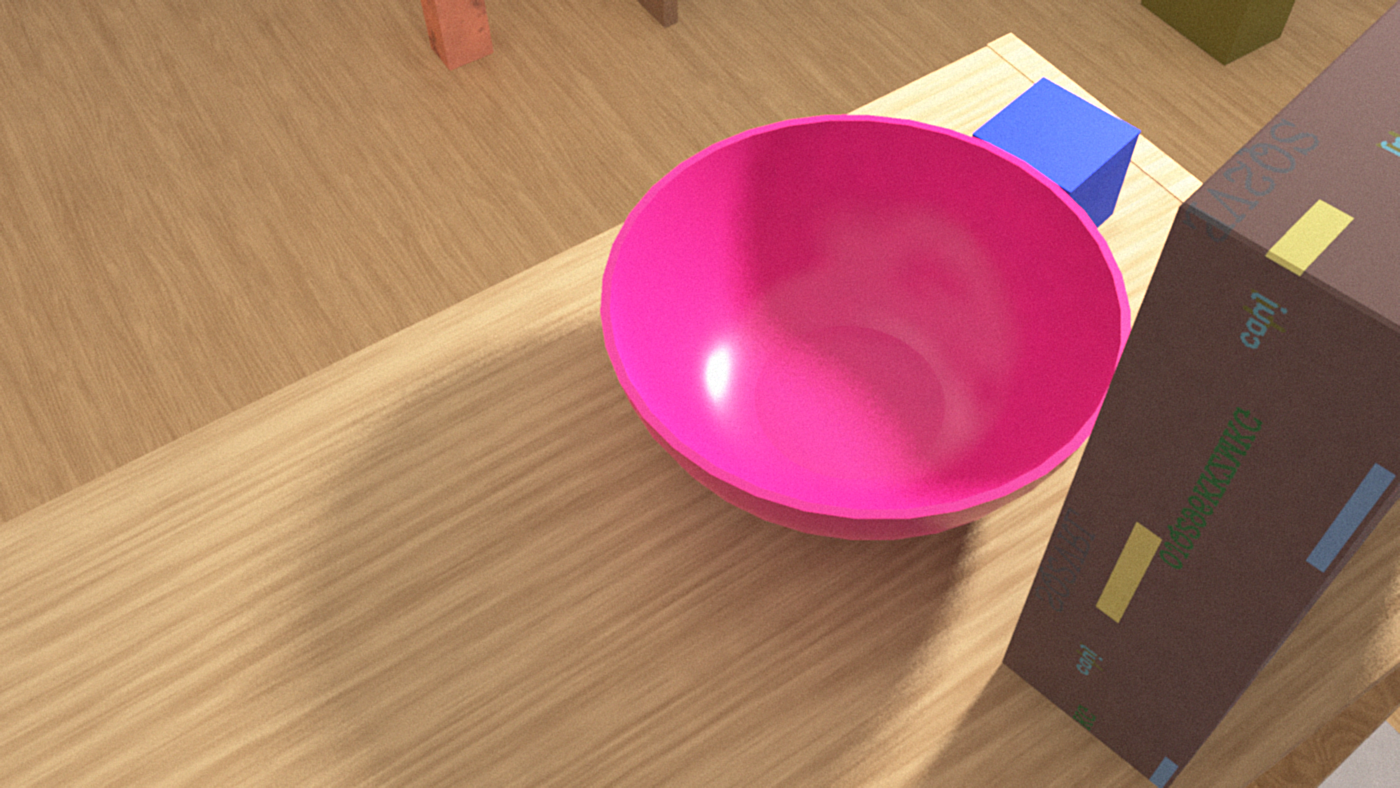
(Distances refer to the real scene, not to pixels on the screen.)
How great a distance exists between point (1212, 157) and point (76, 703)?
2.340 m

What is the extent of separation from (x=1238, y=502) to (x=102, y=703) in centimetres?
32.2

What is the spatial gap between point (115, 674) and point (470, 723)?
11.1 centimetres

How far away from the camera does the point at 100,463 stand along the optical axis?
6.671 ft

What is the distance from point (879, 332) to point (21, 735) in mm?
302

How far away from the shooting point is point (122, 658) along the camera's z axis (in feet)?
1.329

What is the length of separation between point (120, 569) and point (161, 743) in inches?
2.52

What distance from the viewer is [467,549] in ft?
1.397

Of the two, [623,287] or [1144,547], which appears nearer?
[1144,547]

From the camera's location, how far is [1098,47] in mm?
2575

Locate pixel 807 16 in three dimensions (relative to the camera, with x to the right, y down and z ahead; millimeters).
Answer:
(214, -753, 2645)

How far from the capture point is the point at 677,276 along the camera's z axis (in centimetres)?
45.3

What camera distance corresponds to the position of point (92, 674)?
402 millimetres

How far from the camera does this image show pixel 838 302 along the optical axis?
0.477m

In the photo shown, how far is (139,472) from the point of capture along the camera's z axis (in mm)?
446

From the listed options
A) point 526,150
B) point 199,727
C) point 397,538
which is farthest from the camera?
point 526,150

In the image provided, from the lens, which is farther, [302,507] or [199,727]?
[302,507]

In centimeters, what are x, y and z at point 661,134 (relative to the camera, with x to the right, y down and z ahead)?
(-7.1, -47.9, 244.9)

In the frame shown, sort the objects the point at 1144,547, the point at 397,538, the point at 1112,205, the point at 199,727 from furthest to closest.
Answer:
the point at 1112,205, the point at 397,538, the point at 199,727, the point at 1144,547

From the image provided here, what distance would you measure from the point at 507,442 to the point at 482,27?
2227 mm

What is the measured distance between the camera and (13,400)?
2107 mm

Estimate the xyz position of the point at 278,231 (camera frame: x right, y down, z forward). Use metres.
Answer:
(-0.737, -0.284, 2.318)
